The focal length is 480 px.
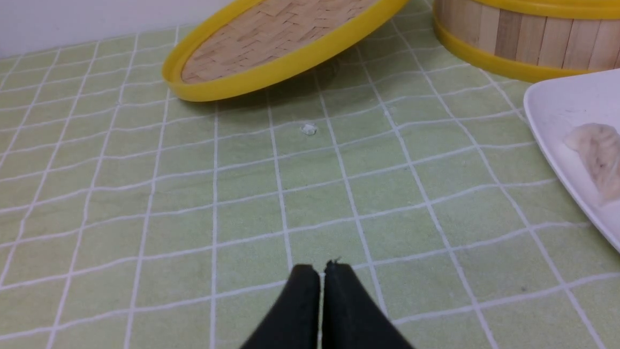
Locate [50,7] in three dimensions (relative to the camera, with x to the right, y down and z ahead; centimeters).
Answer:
(-29.5, -19.0, 55.5)

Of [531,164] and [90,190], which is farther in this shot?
[90,190]

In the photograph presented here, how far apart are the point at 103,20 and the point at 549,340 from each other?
55.7cm

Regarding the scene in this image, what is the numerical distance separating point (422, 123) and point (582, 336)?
18.9 cm

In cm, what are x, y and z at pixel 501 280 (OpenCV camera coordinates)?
(10.5, 5.8, 26.6)

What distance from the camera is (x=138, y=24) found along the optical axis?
580mm

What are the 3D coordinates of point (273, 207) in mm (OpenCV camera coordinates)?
(-25, 23, 332)

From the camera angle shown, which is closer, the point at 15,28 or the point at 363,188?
the point at 363,188

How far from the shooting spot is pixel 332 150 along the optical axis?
37.0cm

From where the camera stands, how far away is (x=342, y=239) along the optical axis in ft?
0.99

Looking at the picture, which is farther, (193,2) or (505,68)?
(193,2)

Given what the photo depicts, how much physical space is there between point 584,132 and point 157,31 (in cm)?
46.7

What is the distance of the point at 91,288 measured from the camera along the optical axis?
30.1cm

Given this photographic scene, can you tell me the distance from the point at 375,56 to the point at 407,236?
0.735 ft

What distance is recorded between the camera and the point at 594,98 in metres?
0.35

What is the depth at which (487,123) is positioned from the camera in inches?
14.44

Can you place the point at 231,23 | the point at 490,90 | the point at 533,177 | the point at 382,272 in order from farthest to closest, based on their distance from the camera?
the point at 231,23
the point at 490,90
the point at 533,177
the point at 382,272

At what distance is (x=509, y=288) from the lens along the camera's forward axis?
26.2cm

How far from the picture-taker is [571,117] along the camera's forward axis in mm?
345

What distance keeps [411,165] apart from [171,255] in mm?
175

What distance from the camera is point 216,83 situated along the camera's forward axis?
0.37 m

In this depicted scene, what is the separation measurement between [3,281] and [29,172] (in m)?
0.12

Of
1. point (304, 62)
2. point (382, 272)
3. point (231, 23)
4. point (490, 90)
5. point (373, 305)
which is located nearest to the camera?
point (373, 305)
